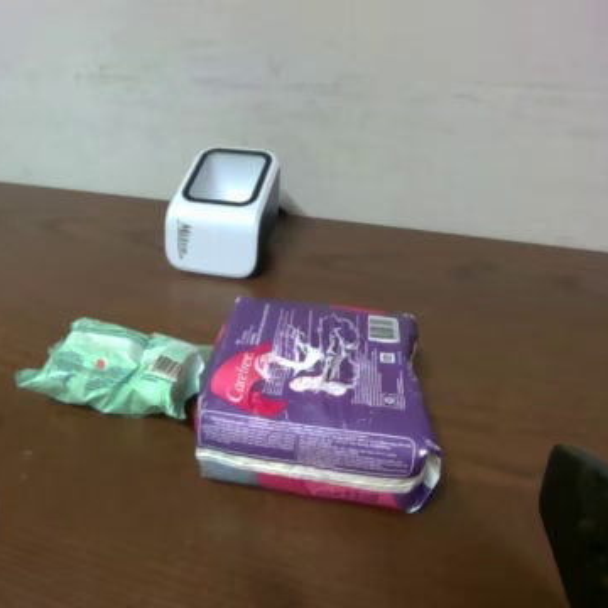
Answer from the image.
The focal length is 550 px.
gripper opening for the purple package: 11.4 centimeters.
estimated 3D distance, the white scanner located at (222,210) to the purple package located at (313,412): 25.1 centimeters.
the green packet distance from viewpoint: 33.9 centimeters.
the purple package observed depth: 27.4 centimeters.
